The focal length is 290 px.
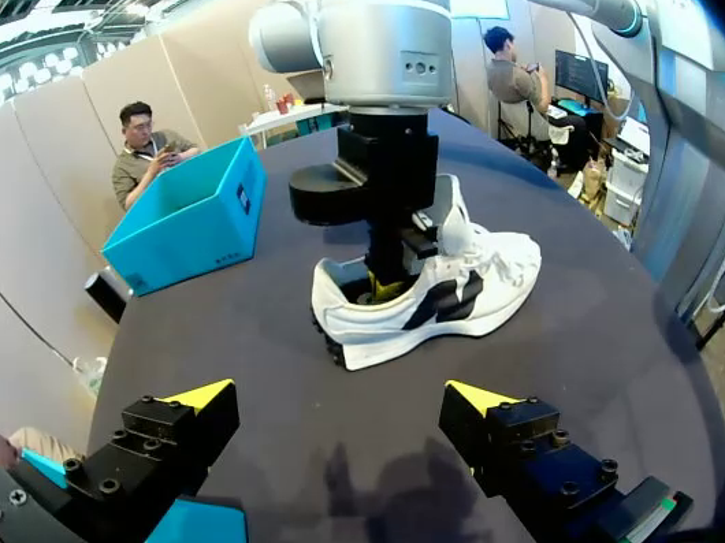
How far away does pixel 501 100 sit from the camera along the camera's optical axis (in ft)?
5.437

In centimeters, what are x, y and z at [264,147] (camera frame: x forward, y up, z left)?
(191.3, 92.6, 70.9)

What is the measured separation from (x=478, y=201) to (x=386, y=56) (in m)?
0.406

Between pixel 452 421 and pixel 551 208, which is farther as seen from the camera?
pixel 551 208

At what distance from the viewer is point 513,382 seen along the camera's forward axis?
0.264m

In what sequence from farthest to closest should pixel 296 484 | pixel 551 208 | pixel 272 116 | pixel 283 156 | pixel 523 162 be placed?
pixel 272 116
pixel 283 156
pixel 523 162
pixel 551 208
pixel 296 484

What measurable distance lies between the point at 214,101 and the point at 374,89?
8.446 ft

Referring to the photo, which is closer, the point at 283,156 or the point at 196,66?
the point at 283,156

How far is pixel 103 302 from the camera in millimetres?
1124

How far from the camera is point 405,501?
0.202 metres

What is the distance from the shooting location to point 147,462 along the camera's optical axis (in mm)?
40

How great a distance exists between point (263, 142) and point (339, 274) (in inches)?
79.18

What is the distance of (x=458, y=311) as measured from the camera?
291mm

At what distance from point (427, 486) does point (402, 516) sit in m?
0.037

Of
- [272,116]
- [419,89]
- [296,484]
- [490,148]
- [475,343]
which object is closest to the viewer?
[419,89]

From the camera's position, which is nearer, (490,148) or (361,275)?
(361,275)

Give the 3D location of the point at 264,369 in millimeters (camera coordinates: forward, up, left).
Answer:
(331, -123, 120)

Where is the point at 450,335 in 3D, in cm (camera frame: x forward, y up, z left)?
(32.1, -7.4, -10.4)

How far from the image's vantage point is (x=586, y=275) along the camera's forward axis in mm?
333

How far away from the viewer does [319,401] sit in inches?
11.51

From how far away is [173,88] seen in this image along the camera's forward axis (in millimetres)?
1753

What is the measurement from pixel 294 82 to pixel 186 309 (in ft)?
5.707

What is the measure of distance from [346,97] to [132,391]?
0.495m
